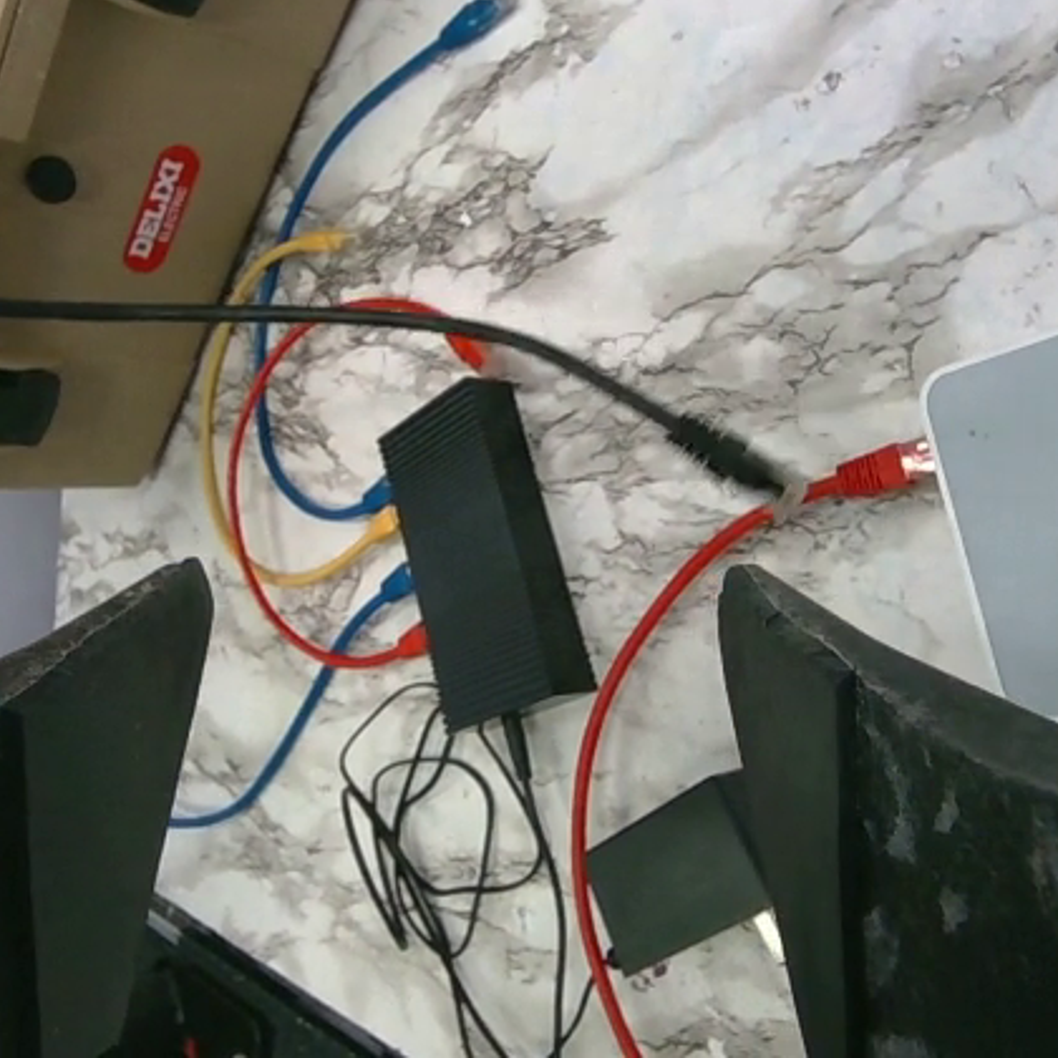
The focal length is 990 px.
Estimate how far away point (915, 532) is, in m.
0.31
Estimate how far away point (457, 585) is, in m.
0.42
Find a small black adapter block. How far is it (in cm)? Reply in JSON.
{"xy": [467, 492], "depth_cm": 42.1}
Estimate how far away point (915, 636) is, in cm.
31.1
